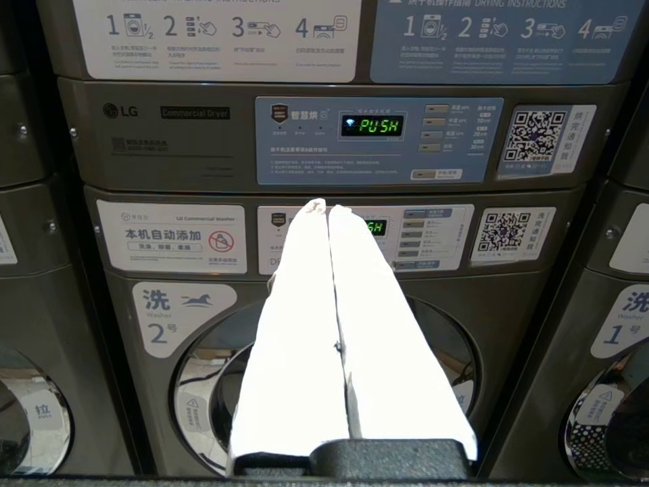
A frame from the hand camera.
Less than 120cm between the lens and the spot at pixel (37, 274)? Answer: Yes.
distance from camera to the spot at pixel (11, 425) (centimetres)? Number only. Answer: 73
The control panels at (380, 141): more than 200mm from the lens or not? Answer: Yes.
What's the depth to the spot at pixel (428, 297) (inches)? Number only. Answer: 26
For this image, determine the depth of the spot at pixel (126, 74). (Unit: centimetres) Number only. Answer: 45
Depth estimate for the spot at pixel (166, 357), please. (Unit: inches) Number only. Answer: 26
